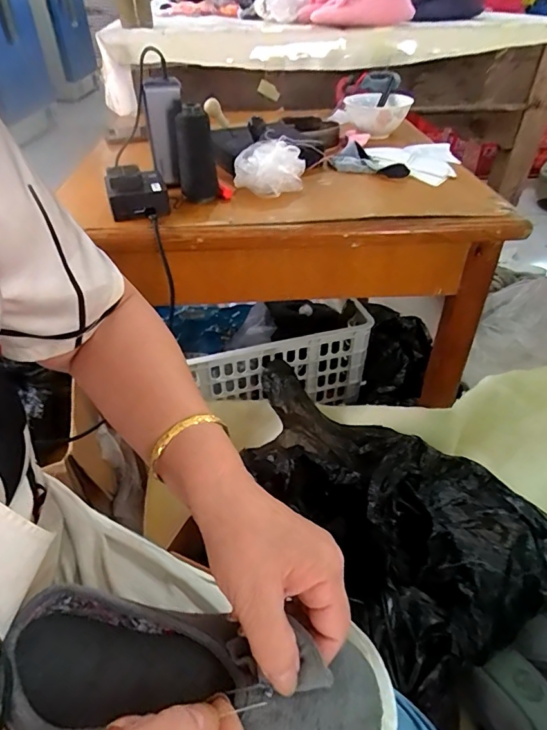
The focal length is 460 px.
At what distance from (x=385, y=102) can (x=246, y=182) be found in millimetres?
416

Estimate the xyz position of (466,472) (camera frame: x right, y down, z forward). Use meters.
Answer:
(0.317, 0.177, 0.754)

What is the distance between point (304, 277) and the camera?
611 millimetres

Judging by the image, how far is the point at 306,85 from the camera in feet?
3.358

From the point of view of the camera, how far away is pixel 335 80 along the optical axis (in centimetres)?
101.4

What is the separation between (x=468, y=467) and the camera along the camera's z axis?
753 mm

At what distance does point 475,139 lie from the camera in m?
1.173

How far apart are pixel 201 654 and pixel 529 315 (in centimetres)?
121.9

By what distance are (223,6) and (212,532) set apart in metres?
1.661

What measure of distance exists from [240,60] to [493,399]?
91.6cm

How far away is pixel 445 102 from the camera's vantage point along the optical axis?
1124 millimetres

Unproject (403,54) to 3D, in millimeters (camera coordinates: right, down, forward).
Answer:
(304, -727, 1073)

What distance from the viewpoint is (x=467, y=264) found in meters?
0.629

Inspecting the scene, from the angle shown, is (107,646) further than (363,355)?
No

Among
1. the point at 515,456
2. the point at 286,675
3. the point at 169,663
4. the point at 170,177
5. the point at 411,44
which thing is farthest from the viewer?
the point at 411,44

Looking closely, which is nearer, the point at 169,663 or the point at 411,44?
the point at 169,663

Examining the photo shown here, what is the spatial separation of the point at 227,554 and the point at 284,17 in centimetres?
122.8

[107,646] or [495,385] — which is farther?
[495,385]

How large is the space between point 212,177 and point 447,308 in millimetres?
388

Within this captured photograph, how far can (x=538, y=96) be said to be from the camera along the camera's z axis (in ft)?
3.624

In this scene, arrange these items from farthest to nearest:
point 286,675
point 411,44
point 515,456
1. point 411,44
2. point 515,456
3. point 286,675

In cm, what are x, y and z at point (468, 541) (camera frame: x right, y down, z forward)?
(25.4, 23.0, 59.6)

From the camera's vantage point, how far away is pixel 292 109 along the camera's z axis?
1049 millimetres
